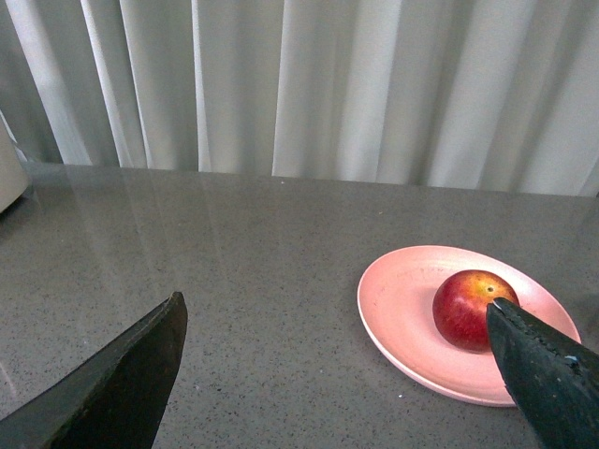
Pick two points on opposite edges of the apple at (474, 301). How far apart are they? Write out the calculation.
True span ~ 8.1 cm
Edges: (448, 342), (493, 274)
Span in pixels = sqrt((493 - 448)**2 + (342 - 274)**2) = 82 px
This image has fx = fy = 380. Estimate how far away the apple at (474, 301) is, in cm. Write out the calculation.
Depth = focal length * true span / span in pixels = 380 * 8.1 / 82 = 37.5 cm
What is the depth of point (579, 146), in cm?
64.9
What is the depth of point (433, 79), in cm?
62.7
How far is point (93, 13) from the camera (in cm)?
60.0
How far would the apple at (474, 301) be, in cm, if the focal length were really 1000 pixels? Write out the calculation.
Depth = focal length * true span / span in pixels = 1000 * 8.1 / 82 = 98.8 cm
